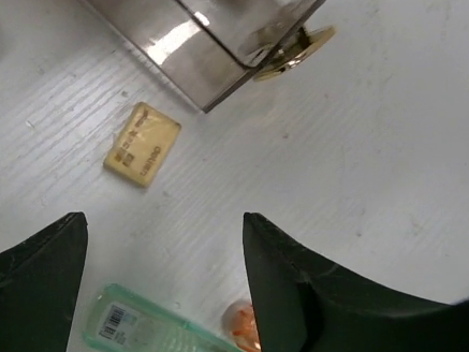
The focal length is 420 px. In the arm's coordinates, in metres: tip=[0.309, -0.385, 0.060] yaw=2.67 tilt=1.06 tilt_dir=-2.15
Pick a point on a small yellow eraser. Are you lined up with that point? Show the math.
Small yellow eraser: at (145, 142)
Going straight down, the gripper lands at: (146, 226)
Gap right in the picture ≈ -0.003 m
Gap up in the picture ≈ 0.036 m
Picture right, in the arm's axes = (cos(yaw), sin(yaw)) = (cos(2.67), sin(2.67)) = (-0.891, 0.454)
Picture up, in the arm's axes = (-sin(yaw), cos(yaw)) = (-0.454, -0.891)
Move = gap right × picture right + gap up × picture up = -0.003 × (-0.891, 0.454) + 0.036 × (-0.454, -0.891) = (-0.014, -0.033) m
Target = tip + move = (0.309, -0.385) + (-0.014, -0.033) = (0.295, -0.418) m
Distance to move = √((-0.014)² + (-0.033)²) = 0.036 m
Lined up (within 0.02 m)? 0.036 ≥ 0.02, so no
